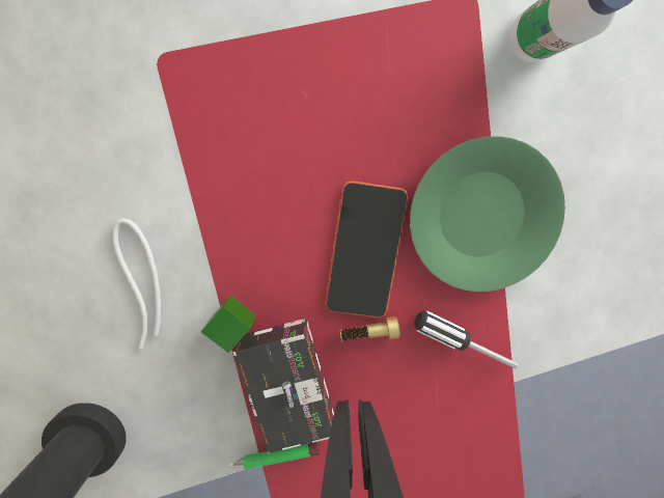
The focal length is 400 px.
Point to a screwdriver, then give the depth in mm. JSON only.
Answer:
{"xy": [452, 335], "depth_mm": 447}

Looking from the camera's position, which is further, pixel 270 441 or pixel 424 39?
pixel 270 441

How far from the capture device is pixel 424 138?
1.386ft

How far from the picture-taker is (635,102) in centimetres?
42.1

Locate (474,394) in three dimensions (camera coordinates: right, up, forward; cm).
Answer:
(17.6, -18.0, 49.1)

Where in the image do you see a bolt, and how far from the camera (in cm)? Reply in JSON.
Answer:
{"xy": [287, 391], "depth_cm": 42.5}

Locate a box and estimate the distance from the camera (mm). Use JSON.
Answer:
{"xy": [277, 366], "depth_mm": 426}

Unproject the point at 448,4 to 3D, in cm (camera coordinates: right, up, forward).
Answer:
(11.6, 24.2, 39.5)

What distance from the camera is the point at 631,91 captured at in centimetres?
41.9

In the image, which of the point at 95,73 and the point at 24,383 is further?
the point at 24,383

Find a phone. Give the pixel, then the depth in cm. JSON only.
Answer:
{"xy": [365, 248], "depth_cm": 43.8}

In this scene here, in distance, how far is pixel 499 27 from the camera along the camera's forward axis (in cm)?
40.1

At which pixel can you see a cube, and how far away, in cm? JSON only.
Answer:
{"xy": [228, 324], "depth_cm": 42.2}

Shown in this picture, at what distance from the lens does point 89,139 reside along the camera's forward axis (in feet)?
1.355

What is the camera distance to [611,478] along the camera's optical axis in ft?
5.045

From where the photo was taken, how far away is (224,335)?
42.4 centimetres

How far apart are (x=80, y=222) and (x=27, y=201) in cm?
5.7

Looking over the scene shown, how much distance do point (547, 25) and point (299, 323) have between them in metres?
0.371

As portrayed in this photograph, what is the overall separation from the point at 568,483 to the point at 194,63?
1894mm

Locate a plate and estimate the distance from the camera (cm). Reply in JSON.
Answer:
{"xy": [487, 214], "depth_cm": 43.8}

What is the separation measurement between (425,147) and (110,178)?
1.104ft

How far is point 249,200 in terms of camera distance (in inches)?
16.98

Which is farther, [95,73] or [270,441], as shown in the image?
[270,441]
